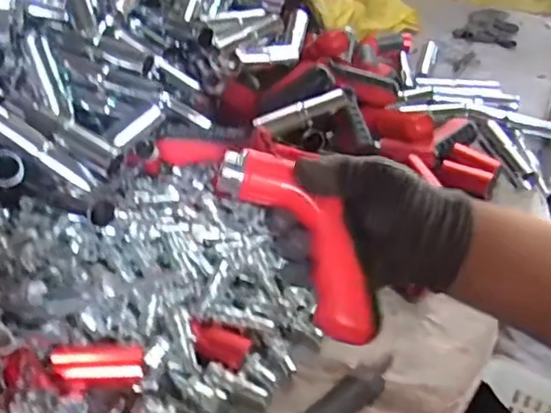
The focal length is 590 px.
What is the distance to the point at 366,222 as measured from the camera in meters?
0.362

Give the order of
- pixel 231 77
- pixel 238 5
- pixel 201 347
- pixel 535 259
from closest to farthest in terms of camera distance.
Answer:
pixel 535 259 < pixel 201 347 < pixel 231 77 < pixel 238 5

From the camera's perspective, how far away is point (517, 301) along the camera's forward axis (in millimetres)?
377

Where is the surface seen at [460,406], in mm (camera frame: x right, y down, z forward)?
(147, 159, 462)

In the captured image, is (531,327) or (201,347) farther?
(201,347)

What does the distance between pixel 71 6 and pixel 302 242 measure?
0.505 metres

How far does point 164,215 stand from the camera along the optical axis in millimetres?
594

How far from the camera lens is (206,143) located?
0.601 meters

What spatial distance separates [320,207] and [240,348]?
6.88 inches

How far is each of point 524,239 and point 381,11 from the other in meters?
0.873

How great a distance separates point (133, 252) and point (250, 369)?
148 millimetres

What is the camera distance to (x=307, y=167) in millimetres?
348

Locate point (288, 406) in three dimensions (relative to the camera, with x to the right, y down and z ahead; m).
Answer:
(0.010, 0.157, 0.462)

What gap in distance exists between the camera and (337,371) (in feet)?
1.563

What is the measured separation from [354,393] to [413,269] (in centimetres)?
14.1

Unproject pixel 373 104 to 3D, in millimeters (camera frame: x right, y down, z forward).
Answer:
(129, -134, 772)

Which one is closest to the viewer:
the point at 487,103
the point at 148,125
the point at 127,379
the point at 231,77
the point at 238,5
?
the point at 127,379

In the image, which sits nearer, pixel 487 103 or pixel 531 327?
pixel 531 327

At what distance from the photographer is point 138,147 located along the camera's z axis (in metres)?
0.632

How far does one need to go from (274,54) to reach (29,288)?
1.296ft

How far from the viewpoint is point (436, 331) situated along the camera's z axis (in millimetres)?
519

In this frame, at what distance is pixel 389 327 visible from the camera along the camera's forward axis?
512 millimetres

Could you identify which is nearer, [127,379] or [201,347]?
[127,379]
